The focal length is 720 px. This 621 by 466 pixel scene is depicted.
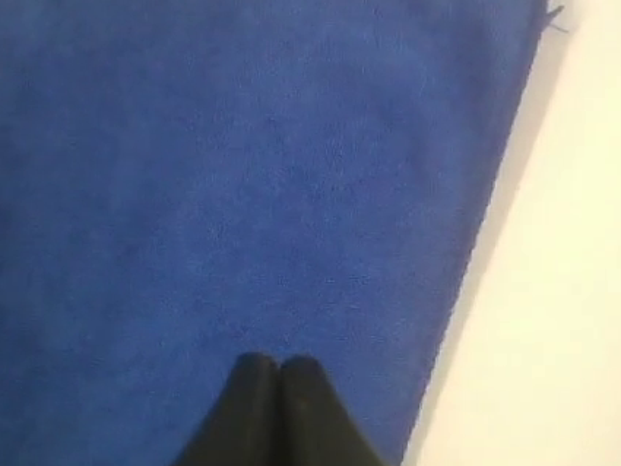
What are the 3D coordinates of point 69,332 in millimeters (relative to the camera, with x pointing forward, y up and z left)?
(252, -35, 85)

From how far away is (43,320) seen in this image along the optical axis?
9.98 inches

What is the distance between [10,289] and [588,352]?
7.77 inches

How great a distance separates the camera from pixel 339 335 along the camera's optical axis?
9.32 inches

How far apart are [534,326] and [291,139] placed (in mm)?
100

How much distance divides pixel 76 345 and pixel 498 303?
0.475 feet

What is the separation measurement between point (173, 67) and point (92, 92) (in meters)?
0.032

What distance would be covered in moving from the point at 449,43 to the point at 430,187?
48 millimetres

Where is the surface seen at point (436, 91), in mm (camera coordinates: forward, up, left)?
(237, 46, -41)

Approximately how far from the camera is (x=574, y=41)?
0.239 m

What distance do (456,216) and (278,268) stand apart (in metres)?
0.061

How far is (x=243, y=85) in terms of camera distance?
0.816 feet

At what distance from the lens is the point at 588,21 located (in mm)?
239

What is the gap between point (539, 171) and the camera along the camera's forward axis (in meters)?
0.239

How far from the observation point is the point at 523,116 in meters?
0.241

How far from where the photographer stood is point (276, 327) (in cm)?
24.0

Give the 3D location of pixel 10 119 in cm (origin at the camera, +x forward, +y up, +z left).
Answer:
(26.4, 4.2, 11.1)

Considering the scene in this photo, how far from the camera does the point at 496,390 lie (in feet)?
0.780
